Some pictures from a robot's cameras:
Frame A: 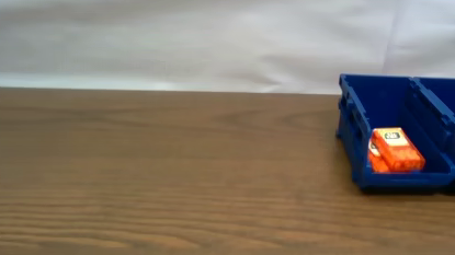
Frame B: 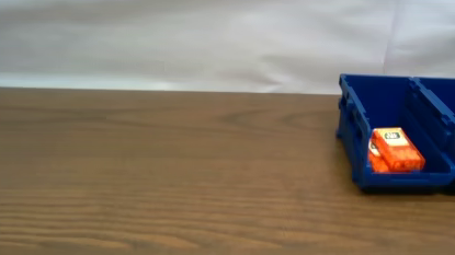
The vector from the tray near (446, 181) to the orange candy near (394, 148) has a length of 63 mm.
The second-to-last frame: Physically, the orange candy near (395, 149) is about 60 mm in length.
